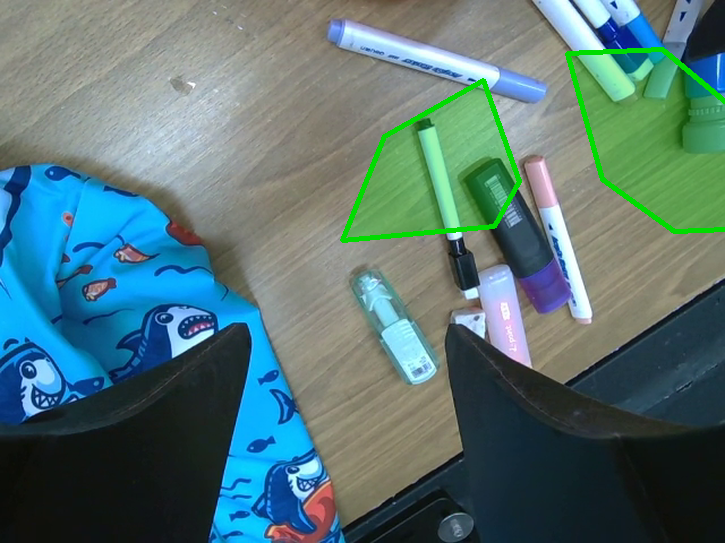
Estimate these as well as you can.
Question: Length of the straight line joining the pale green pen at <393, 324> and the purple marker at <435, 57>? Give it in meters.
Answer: About 0.151 m.

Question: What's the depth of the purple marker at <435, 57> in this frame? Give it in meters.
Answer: About 0.228 m.

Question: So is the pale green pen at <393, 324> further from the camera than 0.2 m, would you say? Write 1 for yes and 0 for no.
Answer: 1

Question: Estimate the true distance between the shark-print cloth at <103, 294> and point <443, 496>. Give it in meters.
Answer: About 0.284 m.

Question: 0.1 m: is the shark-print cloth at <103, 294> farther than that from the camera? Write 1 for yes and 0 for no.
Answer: 1

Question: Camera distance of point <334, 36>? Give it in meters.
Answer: About 0.218 m.

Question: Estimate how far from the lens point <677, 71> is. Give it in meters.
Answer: About 0.255 m.

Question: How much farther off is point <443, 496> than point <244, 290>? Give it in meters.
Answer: About 0.086 m.

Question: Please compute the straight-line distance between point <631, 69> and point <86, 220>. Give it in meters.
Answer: About 0.298 m.

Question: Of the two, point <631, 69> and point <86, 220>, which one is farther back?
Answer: Point <631, 69>.

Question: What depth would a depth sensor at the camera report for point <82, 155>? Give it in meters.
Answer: About 0.222 m.

